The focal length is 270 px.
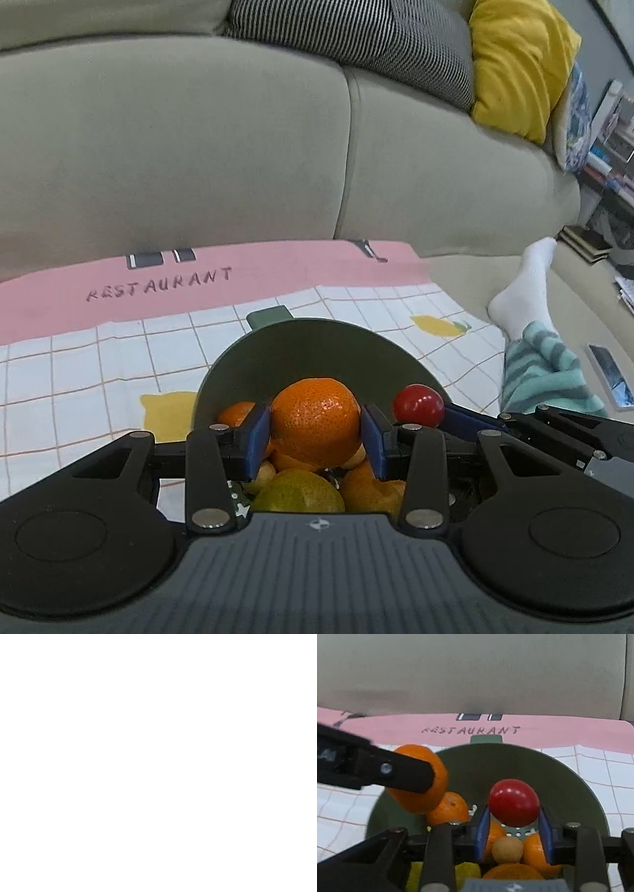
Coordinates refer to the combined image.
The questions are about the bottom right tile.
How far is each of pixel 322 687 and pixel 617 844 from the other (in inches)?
27.36

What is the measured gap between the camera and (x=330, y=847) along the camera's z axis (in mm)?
278

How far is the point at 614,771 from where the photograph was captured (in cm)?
34.0

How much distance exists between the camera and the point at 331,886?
2.27 inches

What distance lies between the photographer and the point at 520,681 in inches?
18.55

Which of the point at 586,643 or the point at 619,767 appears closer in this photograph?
the point at 619,767

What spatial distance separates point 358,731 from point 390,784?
1.376 ft

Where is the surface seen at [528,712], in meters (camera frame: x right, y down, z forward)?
(0.096, -0.093, 0.487)

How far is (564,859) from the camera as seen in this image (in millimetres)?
92

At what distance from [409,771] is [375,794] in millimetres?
247

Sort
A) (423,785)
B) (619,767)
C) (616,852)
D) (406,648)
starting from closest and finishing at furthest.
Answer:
(616,852) < (423,785) < (619,767) < (406,648)

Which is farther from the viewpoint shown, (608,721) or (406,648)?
(406,648)

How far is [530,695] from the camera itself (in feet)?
1.558

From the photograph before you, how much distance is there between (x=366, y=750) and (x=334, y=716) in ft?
1.822

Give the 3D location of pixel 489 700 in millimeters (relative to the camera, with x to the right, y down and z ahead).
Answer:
(25, -115, 495)

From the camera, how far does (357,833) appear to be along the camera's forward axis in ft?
0.964

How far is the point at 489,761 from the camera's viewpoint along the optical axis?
0.277 metres
